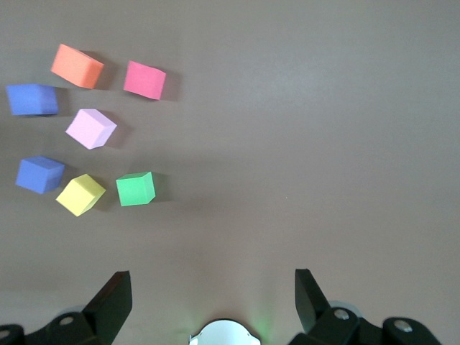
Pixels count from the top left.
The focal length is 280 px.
A puck slides from the yellow block at (82, 193) horizontally toward the right border of the image. Will it go over the image's central vertical line?
yes
Looking from the bottom of the picture upward, is the yellow block at (82, 193) seen later than the purple block at (90, 129)?
no
If I flick the yellow block at (82, 193) sideways toward whichever left-or-right border of the image is farthest, does it go left or right?
right
